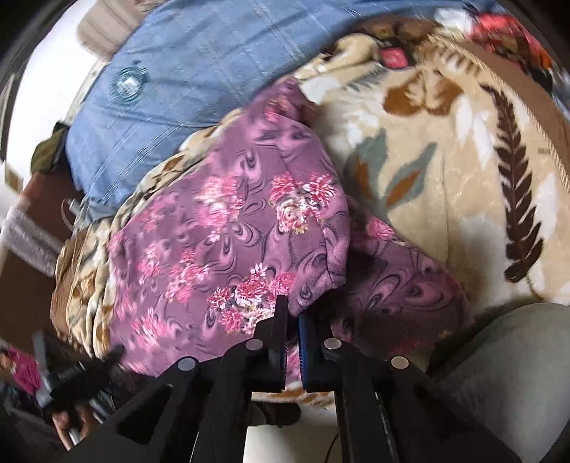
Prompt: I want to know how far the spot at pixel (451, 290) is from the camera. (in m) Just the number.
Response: 0.104

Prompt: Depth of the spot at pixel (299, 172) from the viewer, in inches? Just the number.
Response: 5.4

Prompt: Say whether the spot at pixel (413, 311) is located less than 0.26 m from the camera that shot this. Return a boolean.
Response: True

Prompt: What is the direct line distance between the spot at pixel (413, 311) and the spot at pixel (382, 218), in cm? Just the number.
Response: 7.5

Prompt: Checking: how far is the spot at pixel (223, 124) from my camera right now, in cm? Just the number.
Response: 39.7

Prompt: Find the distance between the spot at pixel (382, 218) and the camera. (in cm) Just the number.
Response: 15.8

